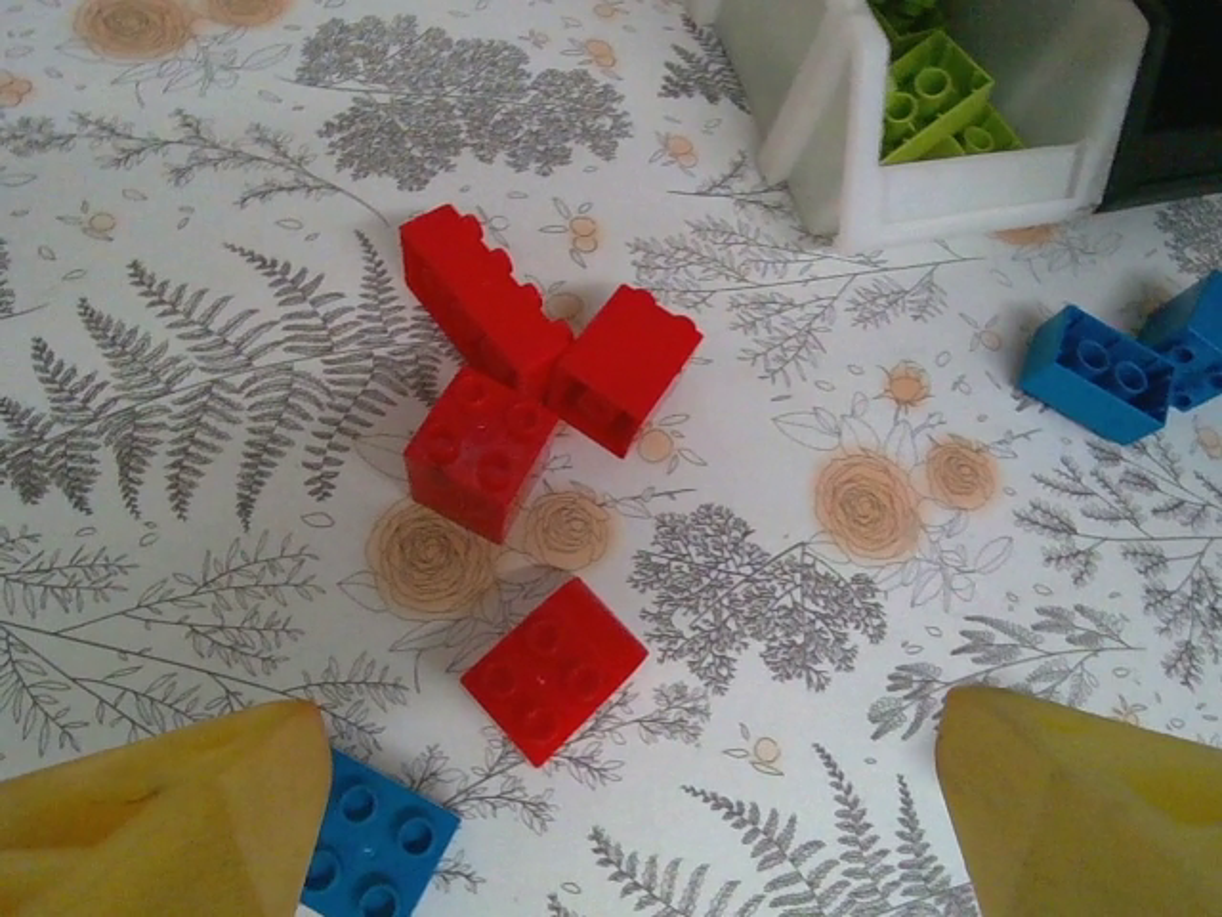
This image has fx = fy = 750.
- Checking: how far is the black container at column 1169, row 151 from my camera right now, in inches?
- 11.7 inches.
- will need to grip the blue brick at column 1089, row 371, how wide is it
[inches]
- 1.5 inches.
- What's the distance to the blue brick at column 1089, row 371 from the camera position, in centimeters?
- 27.6 centimeters.
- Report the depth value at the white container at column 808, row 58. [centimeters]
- 26.0 centimeters.
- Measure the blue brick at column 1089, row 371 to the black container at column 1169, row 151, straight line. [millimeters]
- 105 millimeters.
